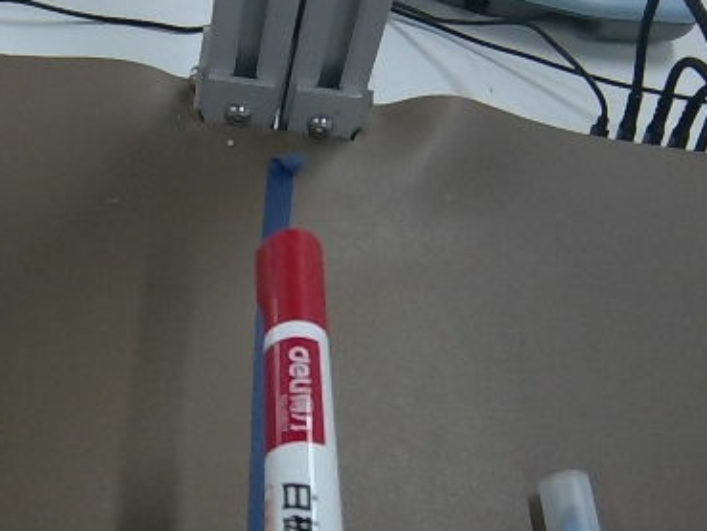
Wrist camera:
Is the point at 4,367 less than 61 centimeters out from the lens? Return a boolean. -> True
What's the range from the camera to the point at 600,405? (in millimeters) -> Close to 311 millimeters.
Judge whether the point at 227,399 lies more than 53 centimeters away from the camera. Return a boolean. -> False
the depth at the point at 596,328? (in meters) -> Maybe 0.334 meters.
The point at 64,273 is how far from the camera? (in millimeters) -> About 296 millimeters from the camera.
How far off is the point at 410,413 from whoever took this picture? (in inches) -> Its depth is about 11.4 inches.
